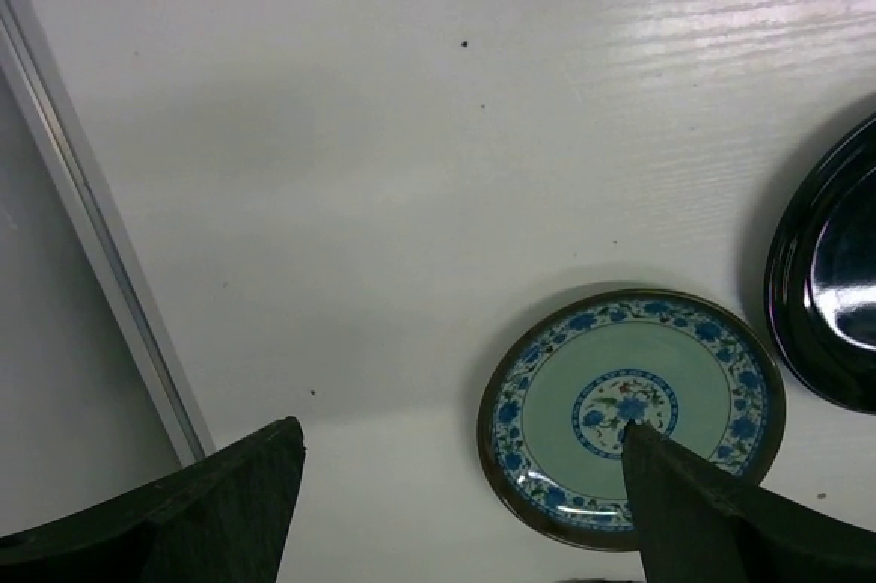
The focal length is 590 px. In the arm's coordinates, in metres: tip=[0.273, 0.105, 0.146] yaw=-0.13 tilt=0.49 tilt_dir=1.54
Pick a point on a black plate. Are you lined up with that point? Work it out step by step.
Black plate: pixel (866, 264)
Spot straight below the gripper: (489, 291)
Offset right in the image ≈ 0.170 m
Offset up in the image ≈ 0.014 m
Image right, in the arm's axes = (cos(yaw), sin(yaw)) = (cos(-0.13), sin(-0.13)) = (0.992, -0.130)
Image up, in the arm's axes = (-sin(yaw), cos(yaw)) = (0.130, 0.992)
Move = offset right × image right + offset up × image up = 0.170 × (0.992, -0.130) + 0.014 × (0.130, 0.992) = (0.170, -0.008) m
Target = tip + move = (0.273, 0.105) + (0.170, -0.008) = (0.443, 0.097) m
Distance to move = √(0.170² + (-0.008)²) = 0.170 m
Lined up (within 0.02 m)? 0.170 ≥ 0.02, so no
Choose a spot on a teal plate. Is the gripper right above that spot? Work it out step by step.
Teal plate: pixel (665, 360)
Spot straight below the gripper: (489, 291)
Offset right in the image ≈ 0.086 m
Offset up in the image ≈ -0.034 m
Image right, in the arm's axes = (cos(yaw), sin(yaw)) = (cos(-0.13), sin(-0.13)) = (0.992, -0.130)
Image up, in the arm's axes = (-sin(yaw), cos(yaw)) = (0.130, 0.992)
Move = offset right × image right + offset up × image up = 0.086 × (0.992, -0.130) + (-0.034) × (0.130, 0.992) = (0.081, -0.045) m
Target = tip + move = (0.273, 0.105) + (0.081, -0.045) = (0.354, 0.060) m
Distance to move = √(0.081² + (-0.045)²) = 0.093 m
Lined up (within 0.02 m)? 0.093 ≥ 0.02, so no
